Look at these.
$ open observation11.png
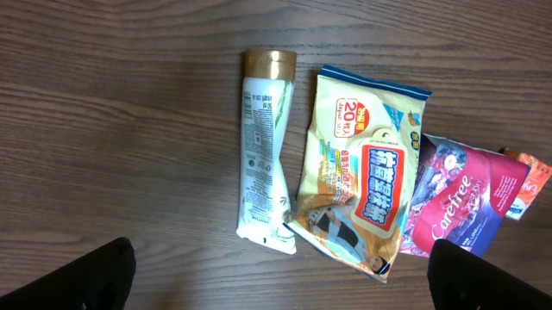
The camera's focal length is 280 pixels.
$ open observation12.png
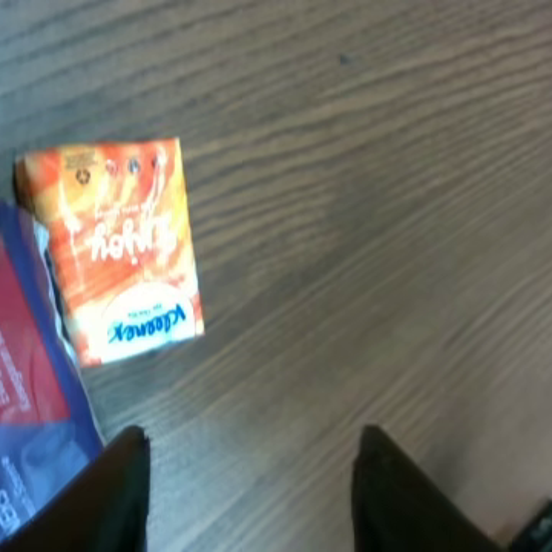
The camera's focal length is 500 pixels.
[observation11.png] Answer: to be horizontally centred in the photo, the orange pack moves left.
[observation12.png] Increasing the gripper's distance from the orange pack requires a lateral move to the right.
